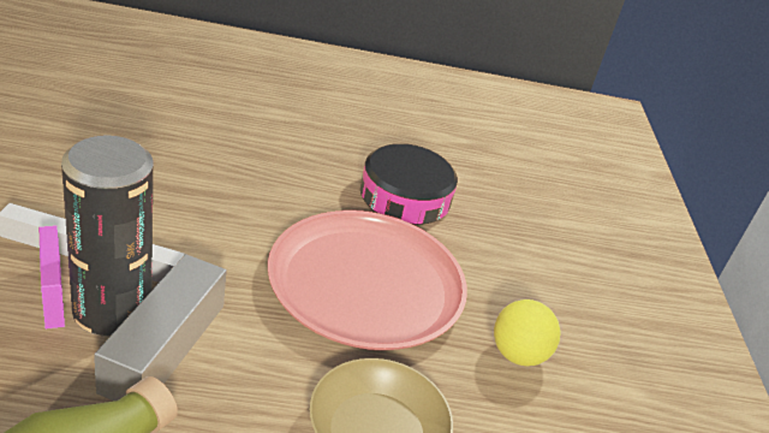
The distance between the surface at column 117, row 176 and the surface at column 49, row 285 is 0.104 metres.
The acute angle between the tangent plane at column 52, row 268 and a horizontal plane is 1 deg.
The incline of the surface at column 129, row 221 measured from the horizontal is 90 deg.
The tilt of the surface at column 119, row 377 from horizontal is 90 deg.
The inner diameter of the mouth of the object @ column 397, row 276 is 0.150 metres.
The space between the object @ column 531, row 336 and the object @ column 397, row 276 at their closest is 0.027 metres.
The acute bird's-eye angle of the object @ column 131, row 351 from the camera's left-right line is 71 deg.
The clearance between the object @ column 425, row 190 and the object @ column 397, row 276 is 0.010 metres.
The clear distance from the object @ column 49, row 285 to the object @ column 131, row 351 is 0.051 metres.
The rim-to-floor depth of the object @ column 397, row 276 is 0.011 metres.
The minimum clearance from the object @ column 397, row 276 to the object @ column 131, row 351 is 0.036 metres.
